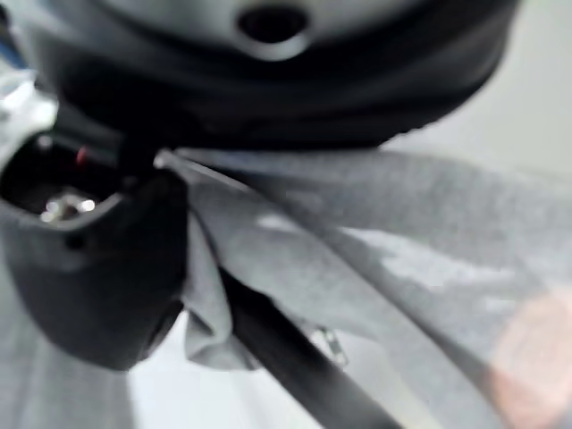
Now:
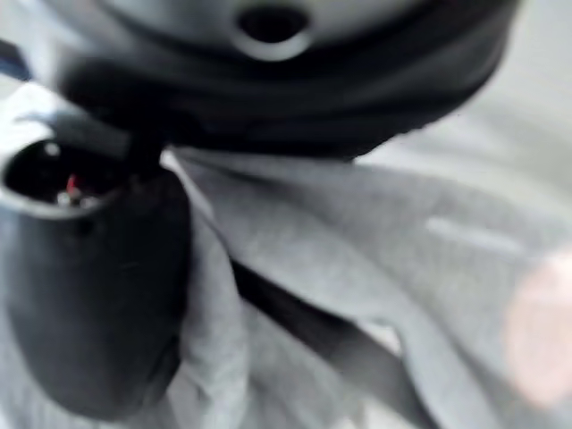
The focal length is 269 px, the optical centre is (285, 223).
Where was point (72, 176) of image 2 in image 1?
moved
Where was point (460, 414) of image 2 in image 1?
out of view
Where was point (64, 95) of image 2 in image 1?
moved
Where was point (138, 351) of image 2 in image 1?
on the gripper
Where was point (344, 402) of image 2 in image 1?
out of view
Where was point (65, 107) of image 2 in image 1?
moved
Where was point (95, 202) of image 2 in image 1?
moved
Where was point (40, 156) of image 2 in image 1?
on the gripper
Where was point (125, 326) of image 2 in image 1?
on the gripper
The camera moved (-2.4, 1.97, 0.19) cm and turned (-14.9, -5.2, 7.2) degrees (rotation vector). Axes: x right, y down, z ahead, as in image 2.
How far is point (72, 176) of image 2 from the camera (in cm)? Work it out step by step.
Same point in image 1: it moved, so can't triangulate
Depth by eye ≈ 5.1 cm
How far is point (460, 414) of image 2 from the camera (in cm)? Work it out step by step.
Same point in image 1: out of view, so can't triangulate
Depth by eye ≈ 7.1 cm
